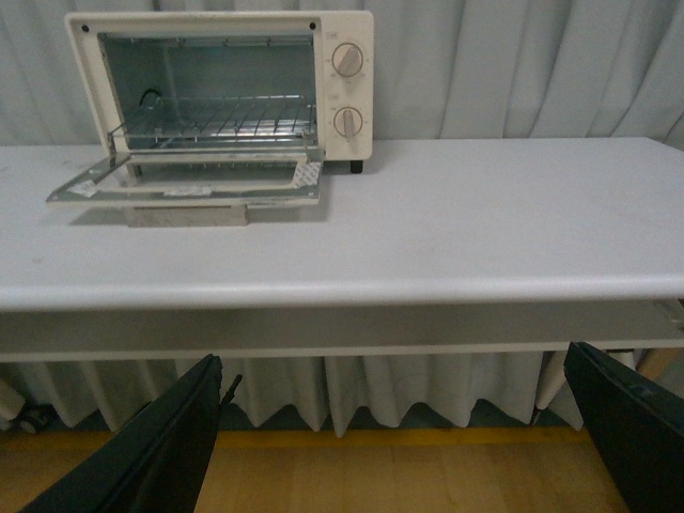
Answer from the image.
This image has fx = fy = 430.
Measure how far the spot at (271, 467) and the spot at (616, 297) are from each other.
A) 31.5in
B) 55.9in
A)
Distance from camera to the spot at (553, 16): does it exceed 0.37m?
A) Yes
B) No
A)
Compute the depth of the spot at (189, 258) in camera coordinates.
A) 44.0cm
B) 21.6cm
A)
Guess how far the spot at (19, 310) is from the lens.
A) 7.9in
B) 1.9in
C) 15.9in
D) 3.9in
C)
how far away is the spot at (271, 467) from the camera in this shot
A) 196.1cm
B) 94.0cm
B)
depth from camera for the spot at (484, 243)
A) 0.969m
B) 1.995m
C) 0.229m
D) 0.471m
D)
